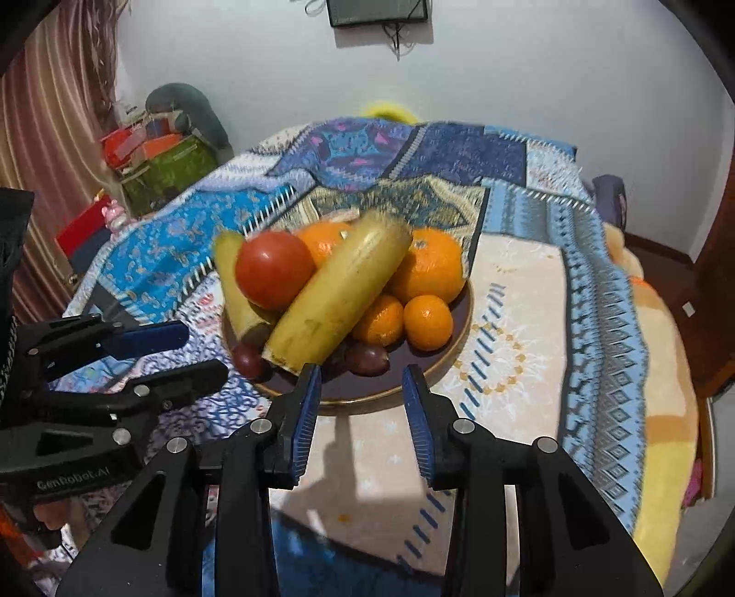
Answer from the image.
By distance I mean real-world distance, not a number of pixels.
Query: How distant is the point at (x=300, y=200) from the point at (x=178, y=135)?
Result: Roughly 53.7 inches
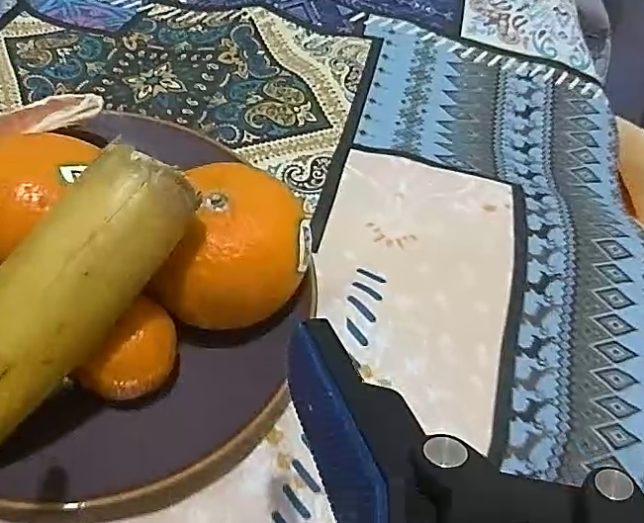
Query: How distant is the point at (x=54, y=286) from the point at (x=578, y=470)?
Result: Roughly 8.1 inches
